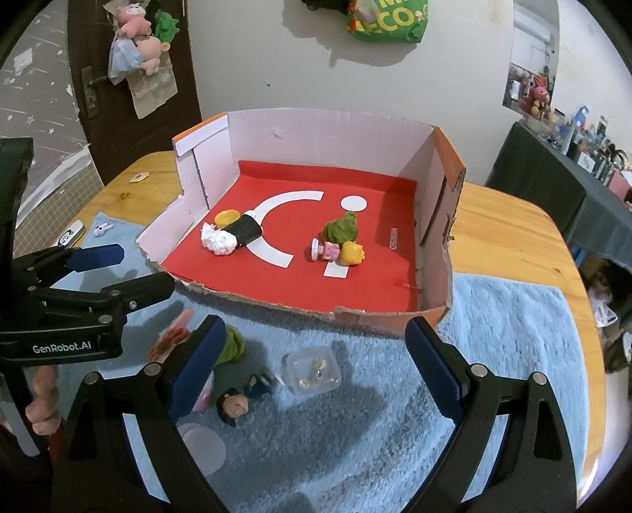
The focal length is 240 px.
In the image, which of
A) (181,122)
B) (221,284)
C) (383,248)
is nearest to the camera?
(221,284)

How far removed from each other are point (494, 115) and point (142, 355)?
1433 mm

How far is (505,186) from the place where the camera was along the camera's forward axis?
0.911 meters

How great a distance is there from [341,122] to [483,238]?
23.3cm

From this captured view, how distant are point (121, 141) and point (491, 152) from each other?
6.155 ft

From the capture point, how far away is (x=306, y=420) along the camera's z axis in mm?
138

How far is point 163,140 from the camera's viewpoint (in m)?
1.102

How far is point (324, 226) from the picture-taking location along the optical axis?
0.801ft

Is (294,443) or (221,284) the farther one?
(221,284)

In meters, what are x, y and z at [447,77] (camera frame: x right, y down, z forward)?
(0.613, -0.805, 0.781)

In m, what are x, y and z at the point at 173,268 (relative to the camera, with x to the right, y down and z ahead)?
(-0.148, 0.017, 0.226)

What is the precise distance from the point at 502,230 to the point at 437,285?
21.2 cm

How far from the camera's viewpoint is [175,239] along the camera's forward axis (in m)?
0.249

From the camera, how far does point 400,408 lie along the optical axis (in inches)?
5.47

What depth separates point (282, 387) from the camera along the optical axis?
0.512 feet

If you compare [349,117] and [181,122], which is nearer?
[349,117]

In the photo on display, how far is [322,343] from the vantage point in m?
0.180
